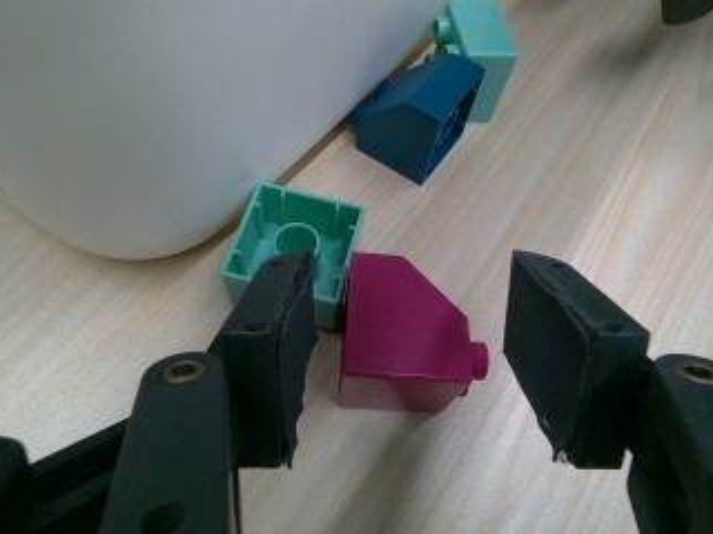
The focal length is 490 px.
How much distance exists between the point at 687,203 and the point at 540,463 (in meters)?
0.119

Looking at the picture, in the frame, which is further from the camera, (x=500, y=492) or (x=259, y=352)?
(x=500, y=492)

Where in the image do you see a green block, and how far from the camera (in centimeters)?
(284, 239), 13.7 centimeters

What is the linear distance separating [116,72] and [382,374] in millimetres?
78

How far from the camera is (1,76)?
0.081 meters

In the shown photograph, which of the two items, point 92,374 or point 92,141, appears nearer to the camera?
point 92,141

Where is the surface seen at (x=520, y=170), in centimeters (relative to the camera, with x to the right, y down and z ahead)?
(6.2, -3.6, 18.0)

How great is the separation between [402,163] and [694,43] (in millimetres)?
175

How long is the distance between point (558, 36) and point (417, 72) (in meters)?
0.102

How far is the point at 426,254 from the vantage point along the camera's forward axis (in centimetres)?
15.9

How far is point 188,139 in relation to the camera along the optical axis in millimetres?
107

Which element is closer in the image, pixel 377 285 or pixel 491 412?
pixel 377 285

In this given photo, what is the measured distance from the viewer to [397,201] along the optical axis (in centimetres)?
16.8

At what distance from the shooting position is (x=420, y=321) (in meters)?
0.110

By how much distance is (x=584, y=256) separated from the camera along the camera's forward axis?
0.535 ft

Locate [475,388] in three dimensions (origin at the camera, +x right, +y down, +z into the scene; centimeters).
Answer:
(3.4, 3.5, 13.8)

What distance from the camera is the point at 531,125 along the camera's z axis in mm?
192

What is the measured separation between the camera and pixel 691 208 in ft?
0.582
